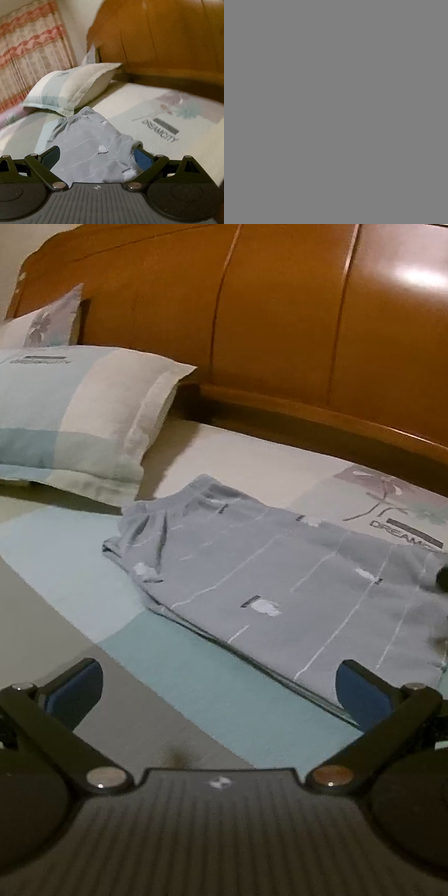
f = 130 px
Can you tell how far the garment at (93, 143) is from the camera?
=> Its depth is about 26 cm.
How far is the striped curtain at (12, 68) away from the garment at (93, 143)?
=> Roughly 272 cm.
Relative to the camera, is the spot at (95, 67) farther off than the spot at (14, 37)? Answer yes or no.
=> no
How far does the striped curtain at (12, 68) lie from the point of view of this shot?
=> Somewhere near 189 cm.
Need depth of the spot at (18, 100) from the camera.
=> It's roughly 211 cm from the lens.
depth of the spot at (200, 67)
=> Its depth is about 29 cm.
